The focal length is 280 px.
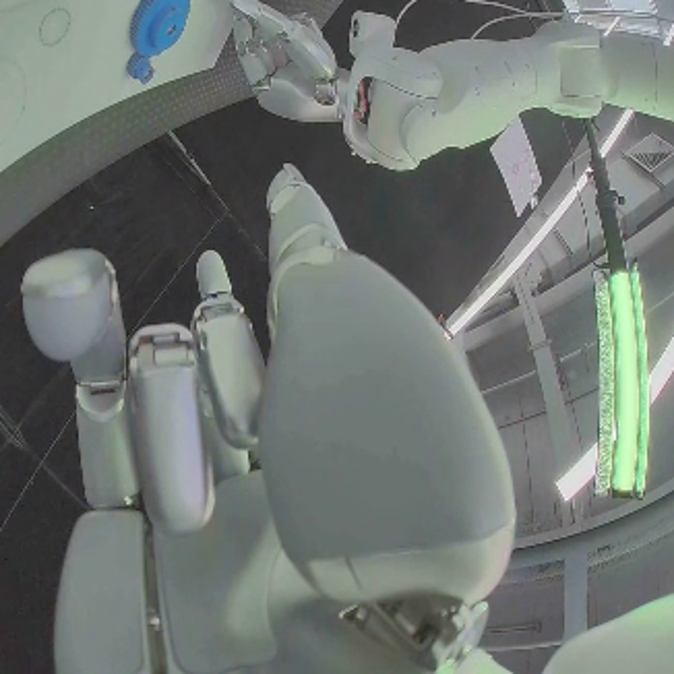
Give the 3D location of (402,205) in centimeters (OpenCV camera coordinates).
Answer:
(26.2, -40.2, 102.3)

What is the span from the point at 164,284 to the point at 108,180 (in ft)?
1.032

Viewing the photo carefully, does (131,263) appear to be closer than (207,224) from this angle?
Yes

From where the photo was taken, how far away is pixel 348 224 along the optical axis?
1028 mm

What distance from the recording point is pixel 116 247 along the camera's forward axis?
0.619m

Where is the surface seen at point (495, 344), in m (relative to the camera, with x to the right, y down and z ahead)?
(1.707, 0.093, 2.781)

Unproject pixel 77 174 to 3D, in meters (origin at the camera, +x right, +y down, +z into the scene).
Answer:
(-0.290, -0.142, 0.201)

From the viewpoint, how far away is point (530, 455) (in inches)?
94.92

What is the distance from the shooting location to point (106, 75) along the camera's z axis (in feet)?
0.471

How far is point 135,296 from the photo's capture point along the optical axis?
0.665m

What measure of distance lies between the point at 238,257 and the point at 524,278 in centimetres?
283.5

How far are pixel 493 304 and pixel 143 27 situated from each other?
3.192 metres

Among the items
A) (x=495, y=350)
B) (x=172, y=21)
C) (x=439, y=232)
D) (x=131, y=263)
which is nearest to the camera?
(x=172, y=21)

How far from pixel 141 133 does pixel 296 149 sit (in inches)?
28.33

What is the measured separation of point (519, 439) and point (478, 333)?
986mm

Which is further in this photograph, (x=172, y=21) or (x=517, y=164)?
(x=517, y=164)

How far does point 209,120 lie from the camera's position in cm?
80.2

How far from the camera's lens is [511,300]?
8.832ft

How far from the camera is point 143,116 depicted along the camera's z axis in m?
0.252

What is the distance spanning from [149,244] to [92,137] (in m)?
0.603

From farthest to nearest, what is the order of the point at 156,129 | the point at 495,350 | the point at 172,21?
the point at 495,350
the point at 156,129
the point at 172,21

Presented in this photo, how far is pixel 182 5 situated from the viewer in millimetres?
147

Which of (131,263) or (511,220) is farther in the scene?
(511,220)
